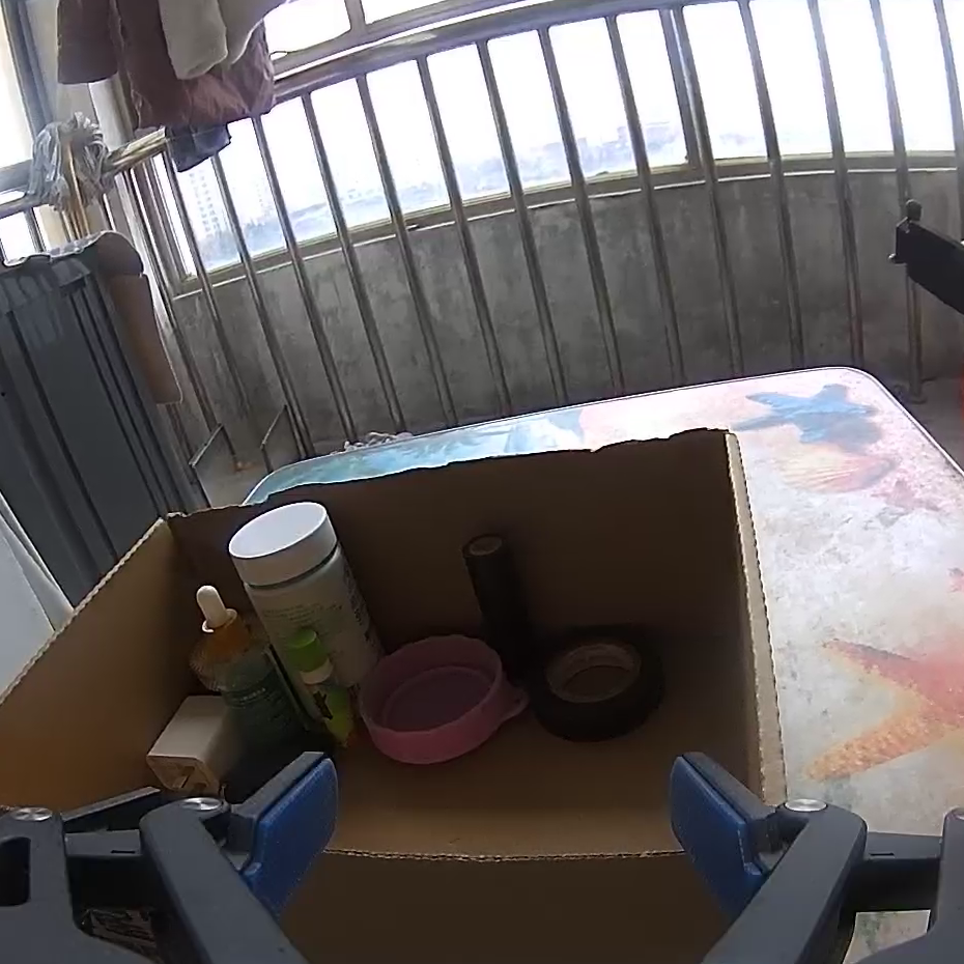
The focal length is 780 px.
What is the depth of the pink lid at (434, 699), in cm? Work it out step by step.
Real size ≈ 8.0 cm
Edge pixels: (372, 743), (497, 656)
Size in pixels = √((497 - 372)² + (743 - 656)²) = 152 px
Depth = focal length × real size / size in pixels = 780 × 8.0 / 152 = 41.1 cm
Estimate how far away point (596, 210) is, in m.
1.47
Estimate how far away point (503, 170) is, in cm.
145.9
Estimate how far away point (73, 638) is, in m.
0.36
